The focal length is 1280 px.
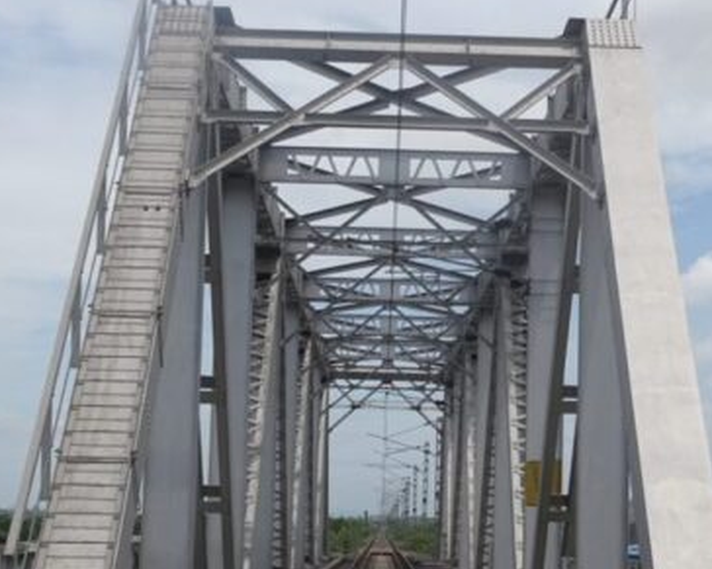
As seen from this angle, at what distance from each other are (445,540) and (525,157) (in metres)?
30.5

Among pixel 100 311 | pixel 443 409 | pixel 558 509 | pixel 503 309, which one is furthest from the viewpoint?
pixel 443 409

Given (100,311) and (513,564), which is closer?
(100,311)

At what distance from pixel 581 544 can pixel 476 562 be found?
1515cm

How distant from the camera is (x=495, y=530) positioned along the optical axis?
20.8 meters

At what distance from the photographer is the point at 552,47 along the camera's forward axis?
13686 mm

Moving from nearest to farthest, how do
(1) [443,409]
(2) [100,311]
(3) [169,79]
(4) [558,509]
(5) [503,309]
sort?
(2) [100,311] → (3) [169,79] → (4) [558,509] → (5) [503,309] → (1) [443,409]

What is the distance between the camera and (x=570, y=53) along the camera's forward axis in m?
13.7

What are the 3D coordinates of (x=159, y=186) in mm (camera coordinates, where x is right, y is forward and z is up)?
(-1800, 11890, 893)

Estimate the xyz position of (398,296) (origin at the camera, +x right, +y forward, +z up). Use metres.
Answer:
(1.00, 30.32, -0.28)

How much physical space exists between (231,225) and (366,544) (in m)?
58.4

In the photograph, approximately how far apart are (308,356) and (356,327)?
1765 mm

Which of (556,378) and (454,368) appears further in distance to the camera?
(454,368)

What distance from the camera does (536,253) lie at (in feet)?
62.1

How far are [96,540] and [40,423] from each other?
3.34ft

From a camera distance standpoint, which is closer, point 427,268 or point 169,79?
point 169,79

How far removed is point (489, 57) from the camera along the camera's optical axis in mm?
13952

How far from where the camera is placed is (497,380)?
23104 mm

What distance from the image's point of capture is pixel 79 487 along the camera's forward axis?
393 inches

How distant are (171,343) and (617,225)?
5.49m

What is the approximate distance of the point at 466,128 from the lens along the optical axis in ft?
45.4

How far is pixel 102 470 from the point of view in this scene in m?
10.1

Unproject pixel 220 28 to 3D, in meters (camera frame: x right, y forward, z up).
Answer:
(-1.47, 14.08, 2.76)
